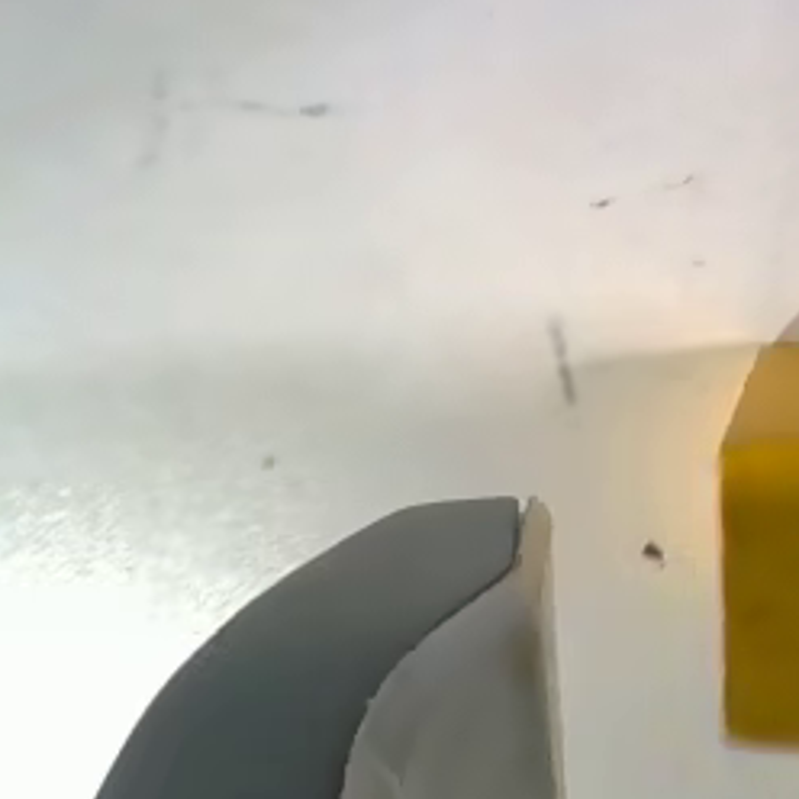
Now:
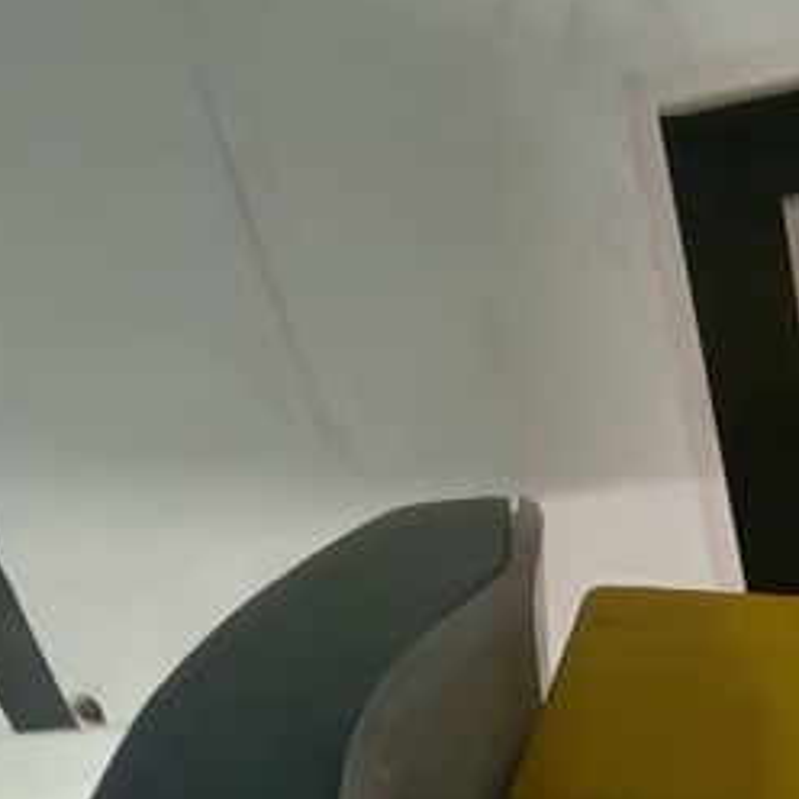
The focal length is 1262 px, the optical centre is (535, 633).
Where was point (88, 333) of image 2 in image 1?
out of view
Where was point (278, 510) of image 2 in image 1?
out of view
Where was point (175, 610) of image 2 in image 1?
out of view
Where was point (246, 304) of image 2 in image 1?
out of view
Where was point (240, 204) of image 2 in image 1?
out of view
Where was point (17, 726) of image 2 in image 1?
out of view
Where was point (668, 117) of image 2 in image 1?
out of view
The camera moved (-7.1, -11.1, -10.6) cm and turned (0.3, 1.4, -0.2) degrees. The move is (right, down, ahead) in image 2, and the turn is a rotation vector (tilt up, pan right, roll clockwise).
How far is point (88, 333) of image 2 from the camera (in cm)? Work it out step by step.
In image 1: out of view, so can't triangulate
Estimated depth ≈ 25.8 cm
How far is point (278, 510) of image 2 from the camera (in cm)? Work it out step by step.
In image 1: out of view, so can't triangulate
Estimated depth ≈ 26.8 cm
